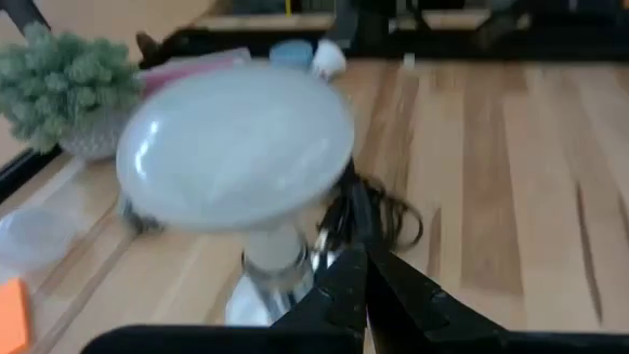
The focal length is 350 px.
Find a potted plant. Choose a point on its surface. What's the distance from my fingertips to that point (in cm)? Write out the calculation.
Where the fingertips would meet: pixel (354, 259), depth ≈ 11.0 cm
Potted plant: pixel (61, 84), depth ≈ 33.9 cm
Forward = object depth − fingertip depth = 33.9 − 11.0 = 22.9 cm
Right of the fingertips ≈ -26.5 cm
Down from the fingertips ≈ -13.0 cm
Total distance = √(forward² + right² + down²) = √(22.9² + (-26.5)² + (-13.0)²) = 37.4 cm
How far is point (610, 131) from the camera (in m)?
0.36
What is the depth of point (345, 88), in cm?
47.5
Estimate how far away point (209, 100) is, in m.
0.15
